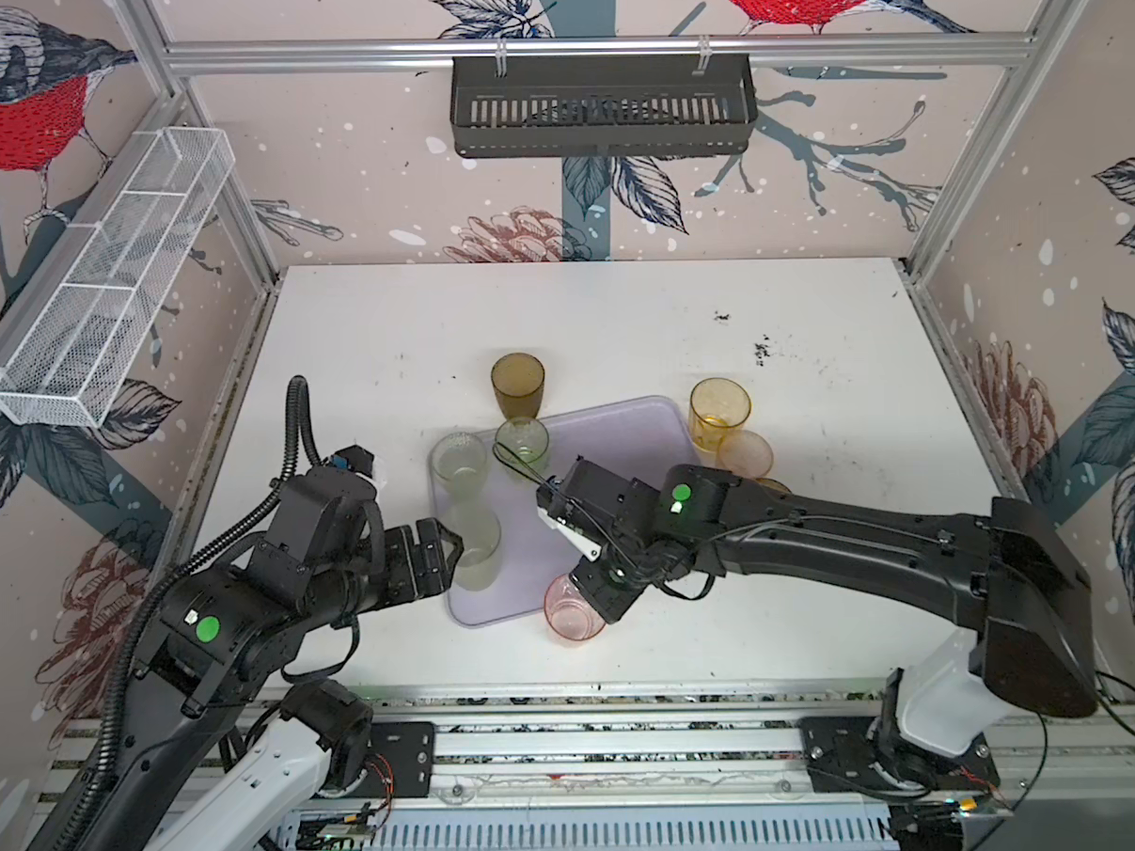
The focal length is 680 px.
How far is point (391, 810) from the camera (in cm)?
71.5
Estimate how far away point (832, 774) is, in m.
0.727
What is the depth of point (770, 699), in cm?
80.5
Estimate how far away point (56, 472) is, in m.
0.770
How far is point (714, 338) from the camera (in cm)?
114.1
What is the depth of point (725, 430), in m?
0.937
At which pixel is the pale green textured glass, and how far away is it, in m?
(462, 460), 0.930 m
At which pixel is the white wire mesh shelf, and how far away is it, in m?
(85, 338), 0.736 m
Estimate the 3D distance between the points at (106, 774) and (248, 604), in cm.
11.4
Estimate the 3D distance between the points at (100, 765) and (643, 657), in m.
0.575
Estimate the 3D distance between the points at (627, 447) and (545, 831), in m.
0.460
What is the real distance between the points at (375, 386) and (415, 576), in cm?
52.2
